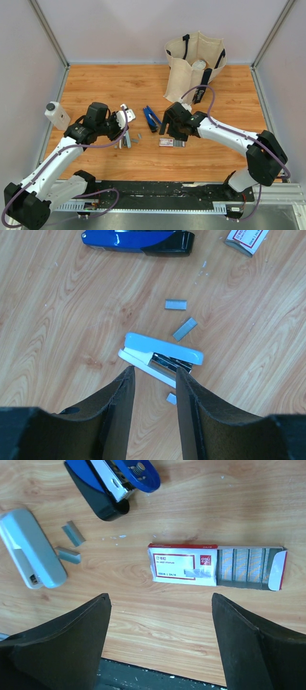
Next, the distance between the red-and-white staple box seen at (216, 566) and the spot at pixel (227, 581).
1.9 centimeters
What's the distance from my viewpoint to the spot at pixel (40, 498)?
24.6 centimeters
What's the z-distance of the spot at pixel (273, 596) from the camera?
19.0 centimeters
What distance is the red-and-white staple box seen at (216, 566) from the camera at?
18.9 centimeters
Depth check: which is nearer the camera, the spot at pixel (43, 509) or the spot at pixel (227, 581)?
the spot at pixel (227, 581)
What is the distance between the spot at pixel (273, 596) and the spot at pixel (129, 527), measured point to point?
15.9 centimeters
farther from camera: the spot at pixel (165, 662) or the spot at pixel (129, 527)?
the spot at pixel (165, 662)
